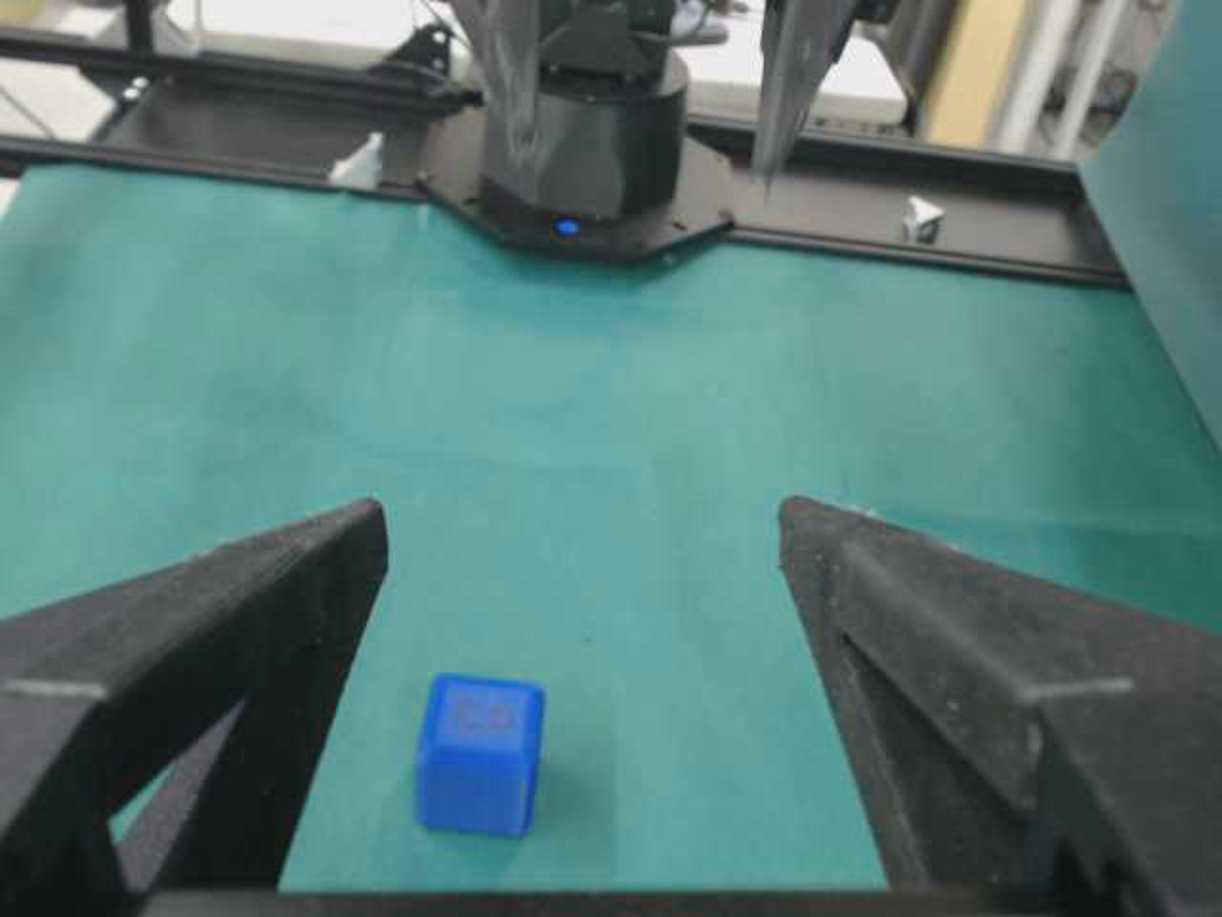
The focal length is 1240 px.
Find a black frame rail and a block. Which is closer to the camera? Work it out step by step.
Black frame rail: pixel (955, 182), depth ≈ 86.8 cm
Block: pixel (482, 755), depth ≈ 40.3 cm
Compare the depths: 40.3 < 86.8
Closer to the camera: block
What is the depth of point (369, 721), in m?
0.459
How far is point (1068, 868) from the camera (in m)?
0.083
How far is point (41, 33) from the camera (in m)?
0.849
